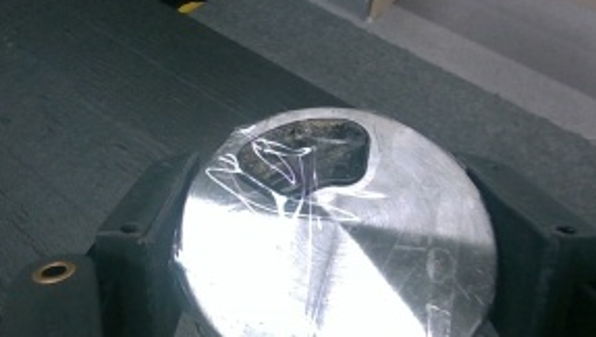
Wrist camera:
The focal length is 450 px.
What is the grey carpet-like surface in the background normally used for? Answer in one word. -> Flooring
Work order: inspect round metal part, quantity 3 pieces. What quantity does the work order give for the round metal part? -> 3 pieces
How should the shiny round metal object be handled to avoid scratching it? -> Hold it gently and keep its surface away from anything rough.
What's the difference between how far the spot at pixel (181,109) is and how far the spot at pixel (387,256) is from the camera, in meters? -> Around 0.263 m deeper.
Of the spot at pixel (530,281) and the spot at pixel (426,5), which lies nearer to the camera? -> Closer: the spot at pixel (530,281)
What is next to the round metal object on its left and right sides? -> Black gripper jaws
